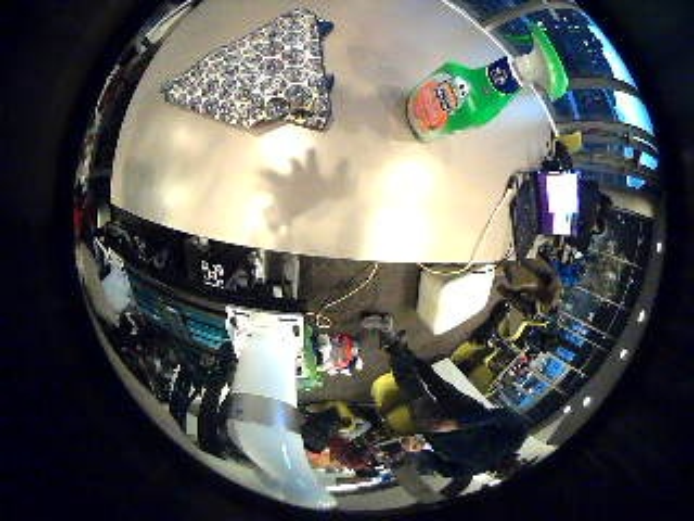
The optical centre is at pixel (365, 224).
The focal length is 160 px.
Quick one: depth of the white table at x=380, y=207 in cm? Reply in plain English.
About 30.6 centimetres.
please estimate depth for the spot at x=291, y=263
(Unit: cm) Reply in plain English.
The spot at x=291, y=263 sits about 59.9 centimetres away.
Which is the more faraway one, the green spray bottle at x=465, y=98 or the spot at x=378, y=307? Reply in plain English.
Farther: the spot at x=378, y=307
Where along the depth axis is the white box at x=456, y=300, counting from the camera in cm? Reply in plain English.
Its depth is about 104.7 centimetres.
Which sits closer to the camera, the spot at x=428, y=131 or the spot at x=393, y=287, in this frame? Reply in plain English.
Looks like the spot at x=428, y=131.
What is the distance between the camera and the spot at x=298, y=87 in cm? Reply in plain English.
The spot at x=298, y=87 sits about 18.5 centimetres away.
The spot at x=330, y=276 closer than the spot at x=267, y=289? (Y/N)
N
